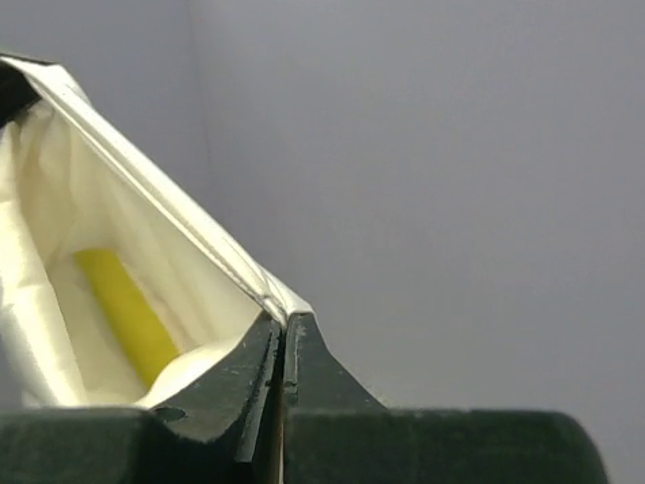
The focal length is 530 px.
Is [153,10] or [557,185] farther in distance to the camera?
[153,10]

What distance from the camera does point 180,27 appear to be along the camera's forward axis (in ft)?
3.37

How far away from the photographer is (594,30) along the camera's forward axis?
1.881ft

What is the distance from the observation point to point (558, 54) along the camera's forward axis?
60.6cm

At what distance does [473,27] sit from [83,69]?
2.132 feet

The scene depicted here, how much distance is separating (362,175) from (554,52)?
34.6cm

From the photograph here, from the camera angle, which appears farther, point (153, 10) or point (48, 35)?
point (153, 10)

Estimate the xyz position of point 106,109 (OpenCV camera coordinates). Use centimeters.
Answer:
(-39.3, -24.1, 95.6)

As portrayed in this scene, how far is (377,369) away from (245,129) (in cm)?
52.5

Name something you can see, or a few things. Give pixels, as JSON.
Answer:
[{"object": "pillow", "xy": [129, 312]}]

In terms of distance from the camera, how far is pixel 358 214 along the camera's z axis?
0.91 m

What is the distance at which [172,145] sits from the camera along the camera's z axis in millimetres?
1084

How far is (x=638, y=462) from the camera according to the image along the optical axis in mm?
738

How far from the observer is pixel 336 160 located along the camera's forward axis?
895mm

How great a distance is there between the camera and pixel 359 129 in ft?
2.75

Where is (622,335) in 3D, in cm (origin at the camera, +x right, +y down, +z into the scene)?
(38.4, 12.0, 68.6)

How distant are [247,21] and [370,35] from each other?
0.853ft

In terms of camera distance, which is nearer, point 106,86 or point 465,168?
point 465,168
